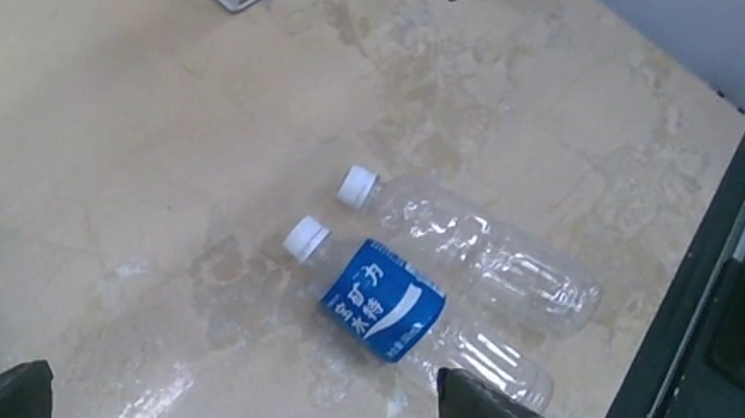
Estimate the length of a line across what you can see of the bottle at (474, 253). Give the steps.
True span ≈ 21.1 cm
Edge pixels: (344, 179), (589, 318)
Apparent span = sqrt((589 - 344)^2 + (318 - 179)^2) = 282 px
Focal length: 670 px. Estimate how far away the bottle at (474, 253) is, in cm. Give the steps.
Distance = focal length * true span / apparent span = 670 * 21.1 / 282 = 50.1 cm
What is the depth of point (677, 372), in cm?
56.3
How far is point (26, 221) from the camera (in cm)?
47.0
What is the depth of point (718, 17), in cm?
74.0
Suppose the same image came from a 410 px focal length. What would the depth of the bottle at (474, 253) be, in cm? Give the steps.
Distance = focal length * true span / apparent span = 410 * 21.1 / 282 = 30.7 cm
